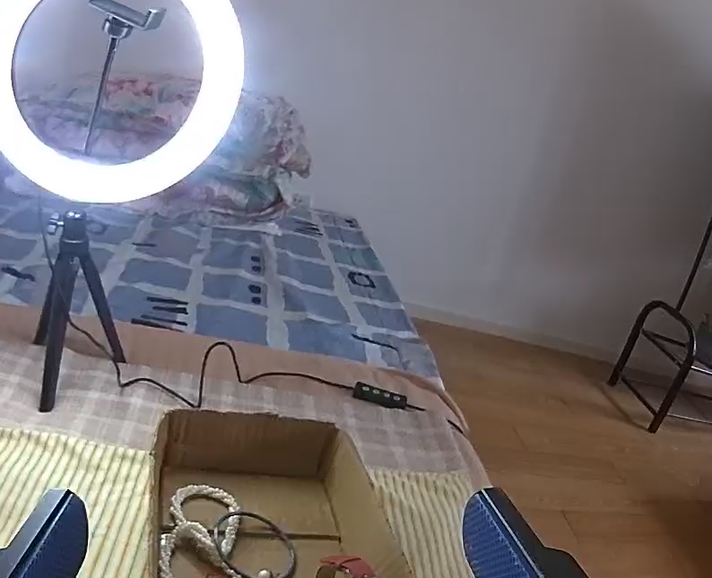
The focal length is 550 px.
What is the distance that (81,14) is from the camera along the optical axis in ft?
4.58

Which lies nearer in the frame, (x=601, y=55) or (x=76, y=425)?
(x=76, y=425)

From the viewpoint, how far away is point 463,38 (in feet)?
5.38

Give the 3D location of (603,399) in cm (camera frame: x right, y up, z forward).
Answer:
(88.1, -36.2, 178.3)

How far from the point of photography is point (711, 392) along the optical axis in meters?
2.10

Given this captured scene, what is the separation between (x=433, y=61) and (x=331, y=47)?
325 millimetres

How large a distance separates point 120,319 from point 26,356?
0.627 feet

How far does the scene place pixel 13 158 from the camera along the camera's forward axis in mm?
449

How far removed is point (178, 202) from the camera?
1240 millimetres

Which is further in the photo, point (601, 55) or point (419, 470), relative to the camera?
point (601, 55)

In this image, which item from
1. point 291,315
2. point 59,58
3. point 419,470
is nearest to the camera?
point 419,470

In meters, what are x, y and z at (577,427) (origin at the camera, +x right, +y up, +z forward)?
(0.680, -0.395, 1.537)

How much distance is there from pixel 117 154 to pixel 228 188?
79.1cm

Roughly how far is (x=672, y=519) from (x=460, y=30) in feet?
5.10

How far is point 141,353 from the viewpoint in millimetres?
634

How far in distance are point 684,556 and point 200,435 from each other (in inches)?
48.78

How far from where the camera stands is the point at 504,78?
1701mm

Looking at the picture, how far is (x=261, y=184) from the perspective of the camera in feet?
4.14

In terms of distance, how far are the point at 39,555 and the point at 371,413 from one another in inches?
23.21

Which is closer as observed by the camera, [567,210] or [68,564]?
[68,564]

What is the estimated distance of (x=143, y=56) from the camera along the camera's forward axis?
58.38 inches

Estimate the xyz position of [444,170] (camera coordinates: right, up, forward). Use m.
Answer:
(0.298, 0.394, 1.798)

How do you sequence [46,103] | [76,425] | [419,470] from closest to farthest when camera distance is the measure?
[76,425]
[419,470]
[46,103]
